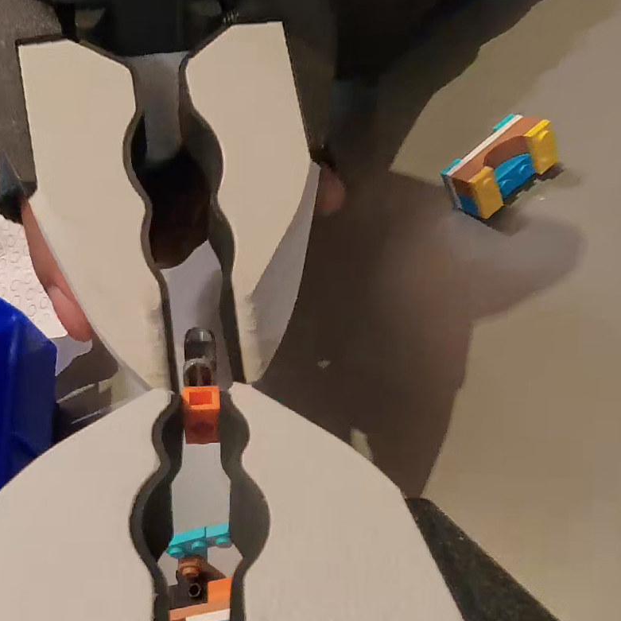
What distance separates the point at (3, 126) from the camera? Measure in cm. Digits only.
15.2
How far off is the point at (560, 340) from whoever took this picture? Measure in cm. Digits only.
21.9
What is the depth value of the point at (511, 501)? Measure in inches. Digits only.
7.4
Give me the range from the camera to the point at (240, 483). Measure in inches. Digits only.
3.9
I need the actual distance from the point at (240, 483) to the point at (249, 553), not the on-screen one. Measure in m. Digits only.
0.012
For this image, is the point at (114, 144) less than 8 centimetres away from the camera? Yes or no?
No.
